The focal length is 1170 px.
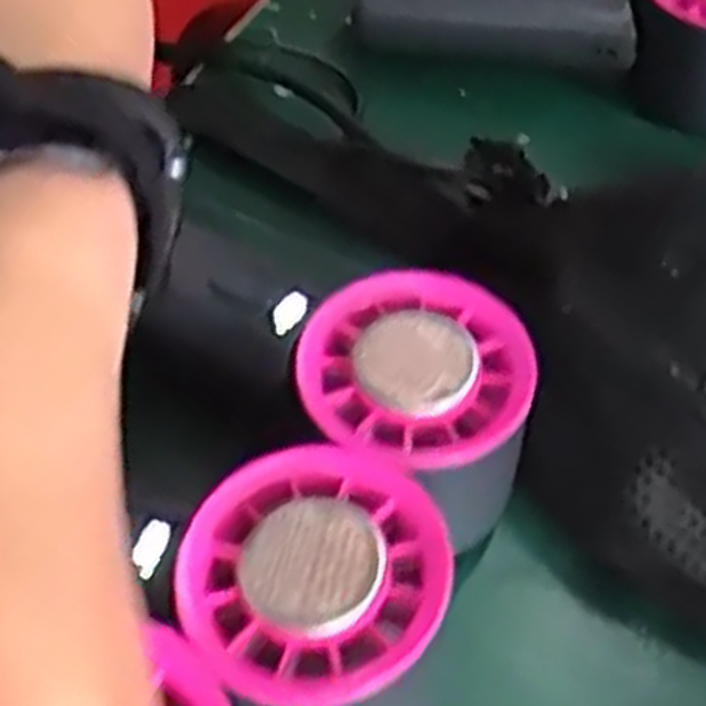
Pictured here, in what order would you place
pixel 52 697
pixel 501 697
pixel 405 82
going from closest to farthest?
pixel 52 697
pixel 501 697
pixel 405 82

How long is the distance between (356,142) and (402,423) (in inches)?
5.12

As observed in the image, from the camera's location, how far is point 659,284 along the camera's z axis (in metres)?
0.300

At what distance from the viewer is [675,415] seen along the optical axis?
285 mm

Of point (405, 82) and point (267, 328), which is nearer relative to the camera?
point (267, 328)

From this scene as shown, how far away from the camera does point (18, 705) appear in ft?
0.468

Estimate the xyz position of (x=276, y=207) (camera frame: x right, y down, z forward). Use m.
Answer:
(-0.025, -0.048, 0.380)

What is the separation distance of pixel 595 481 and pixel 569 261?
6.0cm

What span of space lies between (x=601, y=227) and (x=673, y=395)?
0.051m

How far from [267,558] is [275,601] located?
1.0 centimetres

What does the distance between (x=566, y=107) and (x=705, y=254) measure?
0.467 feet

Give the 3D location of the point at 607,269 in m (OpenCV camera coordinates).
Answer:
(0.068, -0.022, 0.308)

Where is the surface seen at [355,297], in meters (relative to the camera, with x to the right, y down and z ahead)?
(0.001, -0.014, 0.292)

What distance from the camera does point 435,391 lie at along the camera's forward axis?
0.907ft

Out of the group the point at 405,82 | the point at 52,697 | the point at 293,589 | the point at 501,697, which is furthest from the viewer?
the point at 405,82

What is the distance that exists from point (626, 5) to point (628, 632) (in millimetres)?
208

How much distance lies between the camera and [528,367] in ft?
0.925

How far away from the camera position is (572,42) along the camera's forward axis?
0.399 metres

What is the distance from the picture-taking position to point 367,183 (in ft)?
1.215

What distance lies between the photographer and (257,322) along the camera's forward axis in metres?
0.308

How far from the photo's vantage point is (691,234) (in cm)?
29.6

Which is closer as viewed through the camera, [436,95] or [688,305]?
[688,305]

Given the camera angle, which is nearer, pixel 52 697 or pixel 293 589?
pixel 52 697
